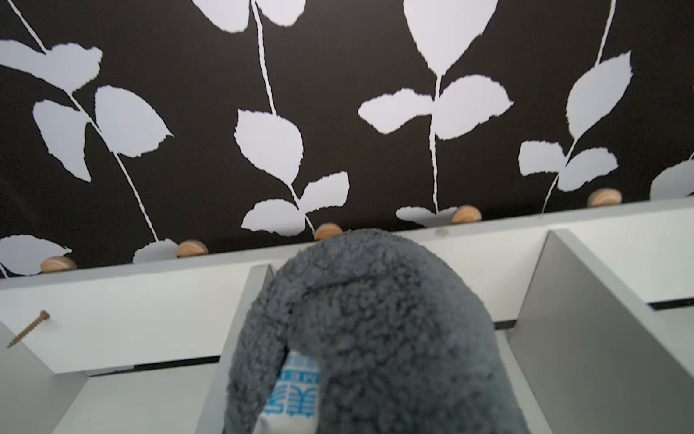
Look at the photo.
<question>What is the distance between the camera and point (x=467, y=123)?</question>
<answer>~38.1cm.</answer>
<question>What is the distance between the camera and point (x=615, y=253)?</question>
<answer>~18.8cm.</answer>
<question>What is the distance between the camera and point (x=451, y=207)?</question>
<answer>~45.2cm.</answer>
